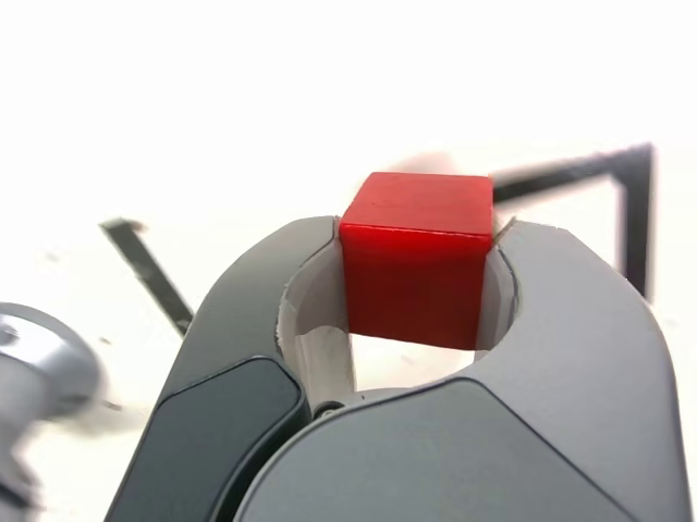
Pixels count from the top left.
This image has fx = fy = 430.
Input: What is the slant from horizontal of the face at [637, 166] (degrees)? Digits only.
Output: 1
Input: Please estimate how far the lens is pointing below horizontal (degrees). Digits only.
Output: 57
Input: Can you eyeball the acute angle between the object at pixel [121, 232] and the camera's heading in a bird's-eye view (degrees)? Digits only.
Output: 23
